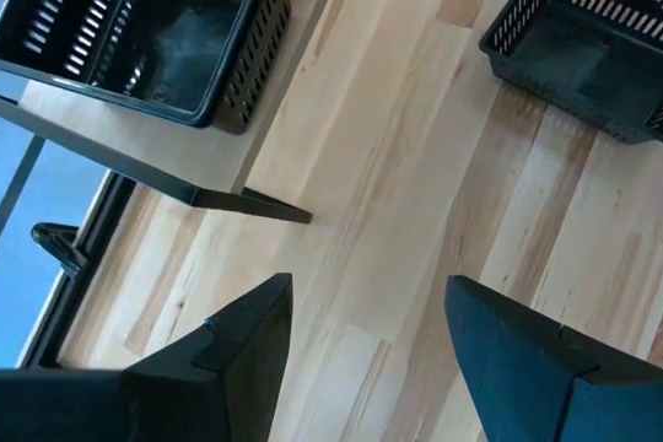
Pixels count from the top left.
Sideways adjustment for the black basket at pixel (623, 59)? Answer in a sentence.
The left/right displacement of the black basket at pixel (623, 59) relative to the tool tip is 23.1 cm to the right.
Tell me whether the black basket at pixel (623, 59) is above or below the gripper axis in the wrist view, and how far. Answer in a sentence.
In the gripper frame, the vertical correction needed to align with the black basket at pixel (623, 59) is 7.3 cm up.
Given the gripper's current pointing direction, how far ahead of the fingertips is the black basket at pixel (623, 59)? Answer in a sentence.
The remaining forward travel before the fingers are even with the black basket at pixel (623, 59) is 26.9 cm.
